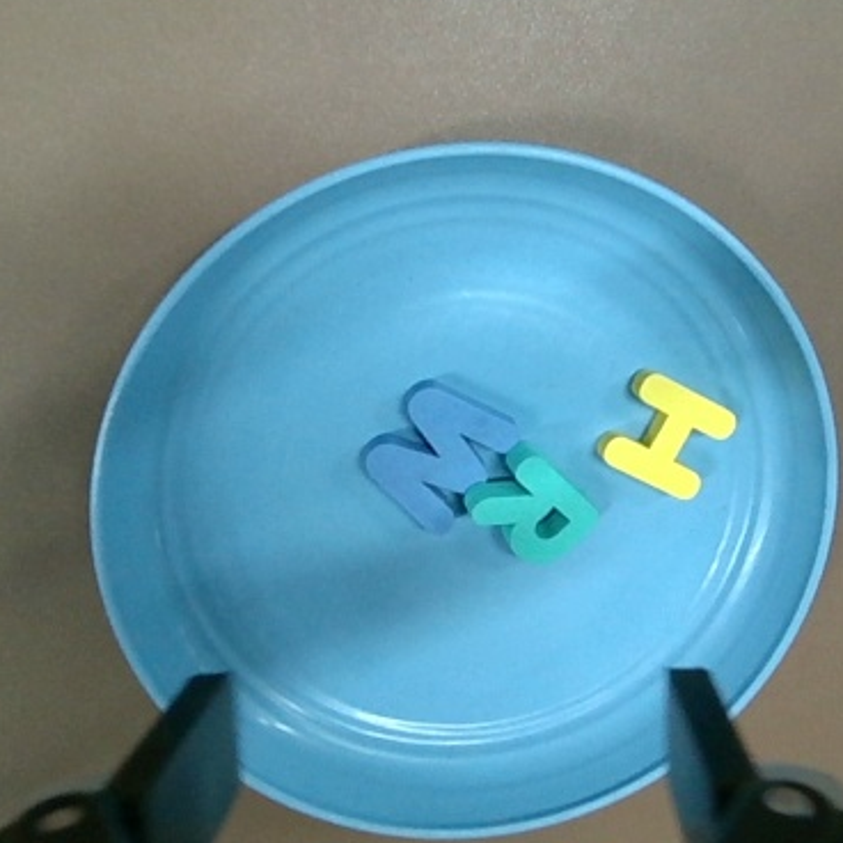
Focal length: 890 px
How far am I from the blue plate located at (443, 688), measured at the fingertips? Use a full sentence.
Right now, the blue plate is 0.110 m from the gripper tips.

